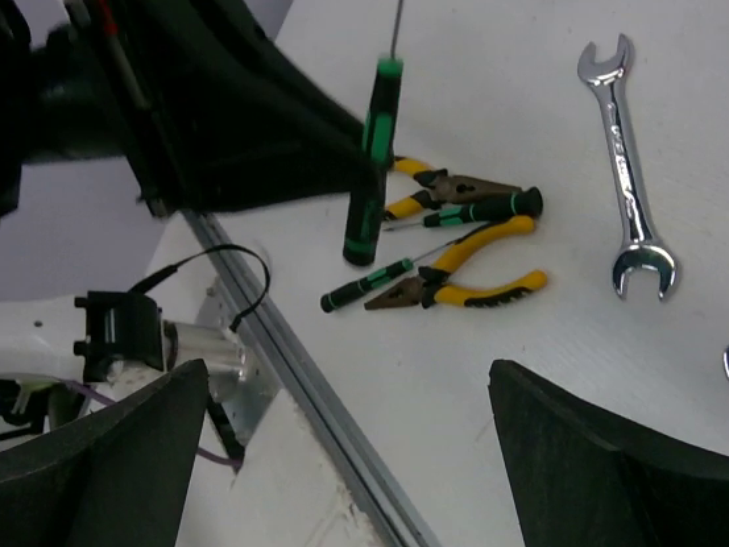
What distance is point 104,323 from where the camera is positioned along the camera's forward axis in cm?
45.1

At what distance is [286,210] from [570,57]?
317 millimetres

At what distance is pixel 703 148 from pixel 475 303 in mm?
156

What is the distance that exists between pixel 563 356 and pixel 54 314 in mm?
407

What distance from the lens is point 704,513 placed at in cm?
5.9

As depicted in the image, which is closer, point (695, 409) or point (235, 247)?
point (695, 409)

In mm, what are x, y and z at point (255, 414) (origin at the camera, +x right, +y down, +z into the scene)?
(-112, 144, 522)

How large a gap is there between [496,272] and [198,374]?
10.29 inches

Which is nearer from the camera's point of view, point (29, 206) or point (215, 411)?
point (215, 411)

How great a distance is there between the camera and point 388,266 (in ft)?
1.394

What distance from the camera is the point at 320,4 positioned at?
0.598 m

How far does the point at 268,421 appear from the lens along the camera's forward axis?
1.662 feet

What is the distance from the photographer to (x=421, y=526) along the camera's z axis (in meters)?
0.363

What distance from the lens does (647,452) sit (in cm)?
7.8

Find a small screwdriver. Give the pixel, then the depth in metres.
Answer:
(365, 285), 0.437 metres

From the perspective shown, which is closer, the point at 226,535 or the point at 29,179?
the point at 226,535

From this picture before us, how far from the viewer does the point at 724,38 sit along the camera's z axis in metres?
0.288

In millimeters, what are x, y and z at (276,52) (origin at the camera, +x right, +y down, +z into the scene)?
(-39, -98, 232)
